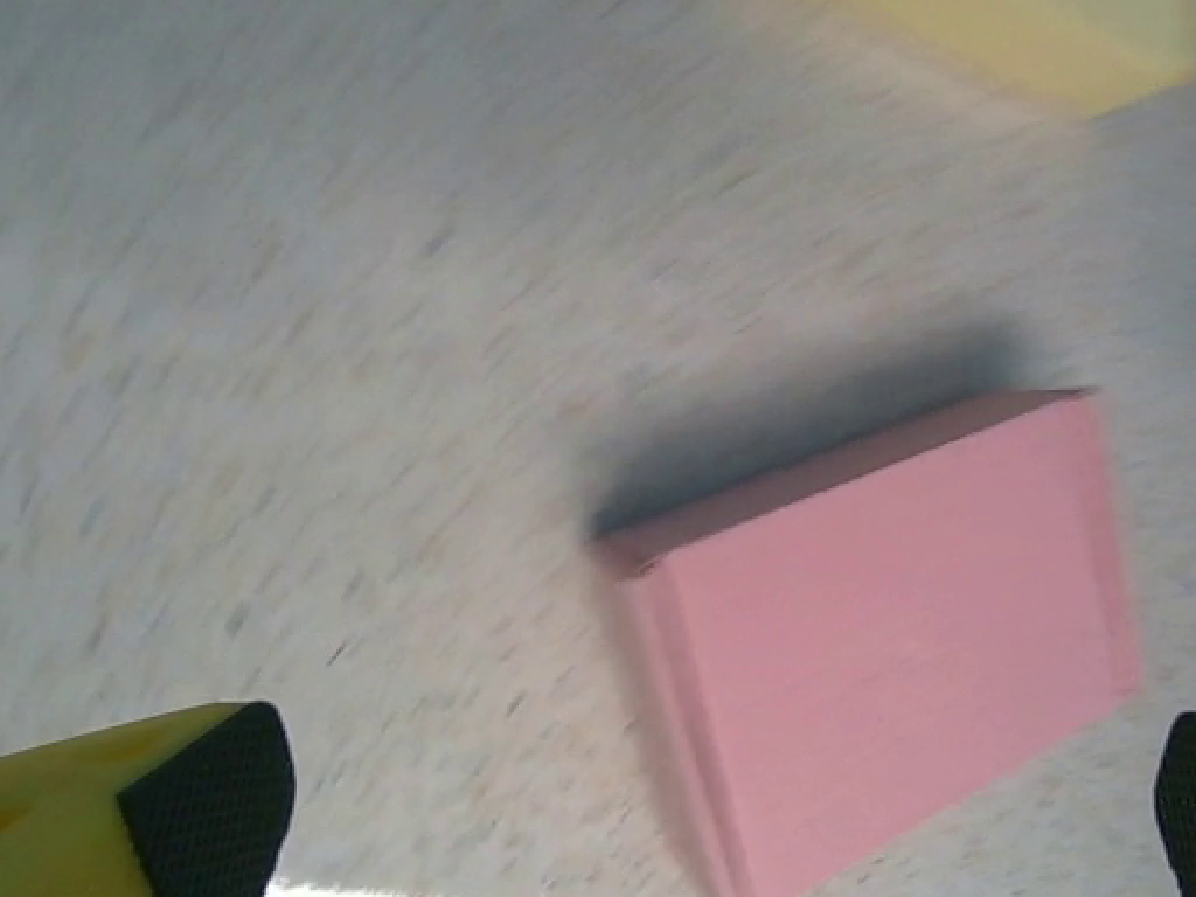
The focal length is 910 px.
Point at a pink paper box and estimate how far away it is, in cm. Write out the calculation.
Pixel: (874, 627)
Edge pixels: (830, 453), (959, 799)
Span in the image = sqrt((959 - 830)^2 + (799 - 453)^2) = 369 px
Physical span: about 10.6 cm
Distance = focal length * physical span / span in the image = 910 * 10.6 / 369 = 26.1 cm
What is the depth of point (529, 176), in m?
0.241
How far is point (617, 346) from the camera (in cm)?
25.4
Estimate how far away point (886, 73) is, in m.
0.290
